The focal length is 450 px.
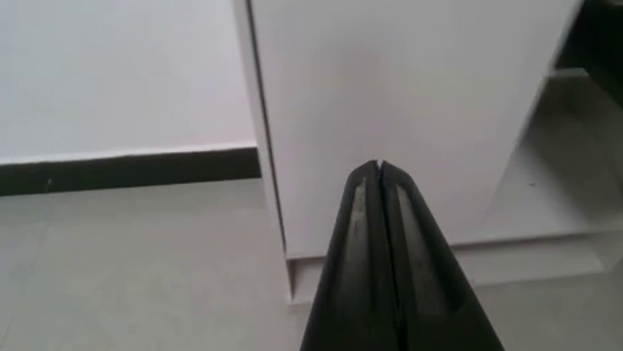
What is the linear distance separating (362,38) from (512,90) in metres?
0.12

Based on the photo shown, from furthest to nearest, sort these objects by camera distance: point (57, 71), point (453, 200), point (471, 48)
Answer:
point (57, 71)
point (453, 200)
point (471, 48)

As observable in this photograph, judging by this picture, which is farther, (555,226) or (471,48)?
(555,226)

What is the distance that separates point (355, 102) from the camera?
0.30m

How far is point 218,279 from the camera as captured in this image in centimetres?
54.7

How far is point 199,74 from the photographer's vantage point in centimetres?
52.8

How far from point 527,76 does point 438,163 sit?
0.09m

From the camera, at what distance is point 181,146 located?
23.52 inches

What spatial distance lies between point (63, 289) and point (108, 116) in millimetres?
216

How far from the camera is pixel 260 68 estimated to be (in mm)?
280

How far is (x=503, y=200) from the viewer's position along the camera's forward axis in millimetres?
475

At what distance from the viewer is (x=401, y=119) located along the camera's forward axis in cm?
32.0

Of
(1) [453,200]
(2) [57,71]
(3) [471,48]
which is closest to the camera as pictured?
(3) [471,48]

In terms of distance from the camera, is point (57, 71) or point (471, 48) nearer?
point (471, 48)

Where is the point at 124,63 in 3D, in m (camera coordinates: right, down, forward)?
(-0.208, -0.125, 0.515)

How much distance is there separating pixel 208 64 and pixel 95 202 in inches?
10.23

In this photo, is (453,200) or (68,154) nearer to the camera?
(453,200)

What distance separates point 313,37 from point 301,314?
352 mm

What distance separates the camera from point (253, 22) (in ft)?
0.85

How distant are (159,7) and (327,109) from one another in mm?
268

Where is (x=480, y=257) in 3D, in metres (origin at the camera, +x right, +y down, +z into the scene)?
(0.215, 0.104, 0.545)

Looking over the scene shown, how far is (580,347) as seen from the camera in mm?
485

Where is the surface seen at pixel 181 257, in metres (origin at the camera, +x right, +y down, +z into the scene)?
(-0.163, 0.104, 0.566)
